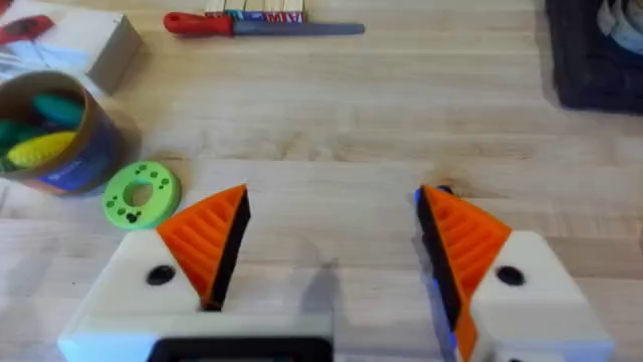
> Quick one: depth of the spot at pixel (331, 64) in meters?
0.546 m
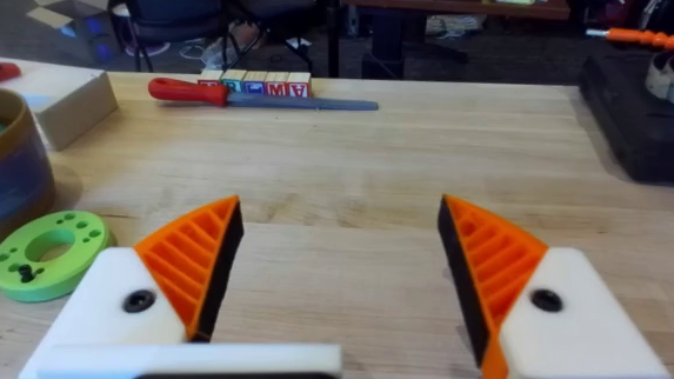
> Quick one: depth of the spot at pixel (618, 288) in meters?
0.353 m
